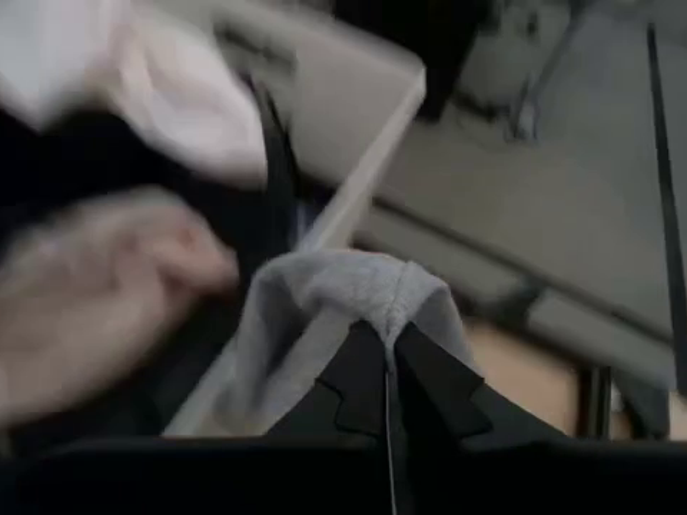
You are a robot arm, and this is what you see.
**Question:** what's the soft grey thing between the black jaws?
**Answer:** a piece of grey fabric

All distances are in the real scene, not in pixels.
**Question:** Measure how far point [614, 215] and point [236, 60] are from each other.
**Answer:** I get 6.9 ft.

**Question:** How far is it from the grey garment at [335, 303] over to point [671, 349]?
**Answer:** Approximately 6.3 ft.

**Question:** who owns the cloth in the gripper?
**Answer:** i can't tell who owns it from the photo.

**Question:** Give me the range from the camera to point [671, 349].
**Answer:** Point [671, 349] sits about 5.3 ft away.

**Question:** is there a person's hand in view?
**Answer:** yes, on the left

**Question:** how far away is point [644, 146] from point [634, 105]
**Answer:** ~1.5 ft

